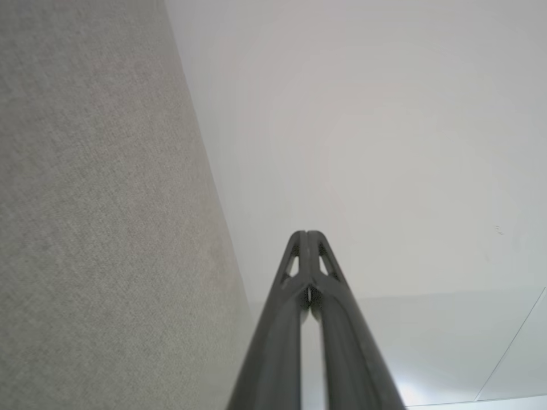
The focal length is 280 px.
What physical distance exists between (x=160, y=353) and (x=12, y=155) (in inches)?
7.18

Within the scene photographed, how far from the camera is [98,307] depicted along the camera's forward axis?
0.623 ft

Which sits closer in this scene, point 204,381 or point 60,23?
point 60,23

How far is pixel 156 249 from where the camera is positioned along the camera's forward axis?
254 mm

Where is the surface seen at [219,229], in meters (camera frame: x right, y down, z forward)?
(-0.077, 0.036, 0.419)

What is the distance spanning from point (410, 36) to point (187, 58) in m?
0.395

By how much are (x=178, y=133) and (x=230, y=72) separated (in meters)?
0.272

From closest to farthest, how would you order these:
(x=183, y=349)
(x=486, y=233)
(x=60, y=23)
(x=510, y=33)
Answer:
(x=60, y=23) → (x=183, y=349) → (x=510, y=33) → (x=486, y=233)

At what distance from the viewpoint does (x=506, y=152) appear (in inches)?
20.35

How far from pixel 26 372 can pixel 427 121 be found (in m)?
0.623

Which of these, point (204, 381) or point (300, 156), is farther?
point (300, 156)

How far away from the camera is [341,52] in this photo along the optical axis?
486mm

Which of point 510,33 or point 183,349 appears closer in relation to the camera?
point 183,349

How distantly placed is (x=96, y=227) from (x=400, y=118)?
53.0cm

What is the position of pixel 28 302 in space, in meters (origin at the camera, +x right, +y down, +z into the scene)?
(-0.124, 0.050, 0.151)

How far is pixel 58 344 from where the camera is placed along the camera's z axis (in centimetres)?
16.2

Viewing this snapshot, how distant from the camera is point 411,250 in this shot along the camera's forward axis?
2.220 feet

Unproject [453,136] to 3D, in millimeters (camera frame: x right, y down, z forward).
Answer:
(365, -141, 522)

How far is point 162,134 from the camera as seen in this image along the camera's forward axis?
0.282 m

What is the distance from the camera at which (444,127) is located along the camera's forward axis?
1.700ft

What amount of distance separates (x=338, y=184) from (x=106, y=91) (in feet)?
1.582

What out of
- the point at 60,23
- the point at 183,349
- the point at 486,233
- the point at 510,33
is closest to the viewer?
the point at 60,23

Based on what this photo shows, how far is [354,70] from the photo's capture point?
49.8 centimetres
